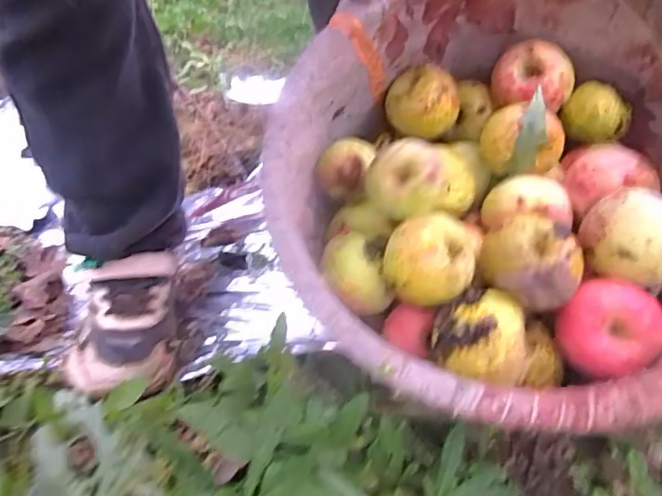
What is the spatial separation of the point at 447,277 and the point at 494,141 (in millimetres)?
159

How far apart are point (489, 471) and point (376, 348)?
13.5 centimetres

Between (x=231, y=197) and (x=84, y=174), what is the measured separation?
0.860 ft

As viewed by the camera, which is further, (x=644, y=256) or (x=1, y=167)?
(x=1, y=167)

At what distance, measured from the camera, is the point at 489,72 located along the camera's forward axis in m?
0.549

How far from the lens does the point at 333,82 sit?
473 millimetres

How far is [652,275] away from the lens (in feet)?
1.357

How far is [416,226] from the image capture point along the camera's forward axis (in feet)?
1.325

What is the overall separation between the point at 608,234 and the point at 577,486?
7.36 inches

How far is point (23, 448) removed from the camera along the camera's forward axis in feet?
1.484

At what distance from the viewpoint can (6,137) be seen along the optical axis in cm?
89.6

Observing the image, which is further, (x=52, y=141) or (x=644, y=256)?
(x=52, y=141)

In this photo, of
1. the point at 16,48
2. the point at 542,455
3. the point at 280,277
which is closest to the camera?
the point at 16,48

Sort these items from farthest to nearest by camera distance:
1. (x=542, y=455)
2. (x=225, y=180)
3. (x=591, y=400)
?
1. (x=225, y=180)
2. (x=542, y=455)
3. (x=591, y=400)

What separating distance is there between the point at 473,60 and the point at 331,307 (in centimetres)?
32.6

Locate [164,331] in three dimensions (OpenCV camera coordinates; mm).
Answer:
(-168, 83, 555)

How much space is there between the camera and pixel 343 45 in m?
0.452

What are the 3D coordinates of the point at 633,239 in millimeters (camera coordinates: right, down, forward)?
(219, -7, 406)

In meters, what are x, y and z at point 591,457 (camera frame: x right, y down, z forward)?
(0.197, 0.157, 0.440)

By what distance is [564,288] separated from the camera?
39.2 cm

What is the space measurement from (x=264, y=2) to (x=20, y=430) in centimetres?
118.1

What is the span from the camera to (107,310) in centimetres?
53.9

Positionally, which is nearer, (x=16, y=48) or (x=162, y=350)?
(x=16, y=48)
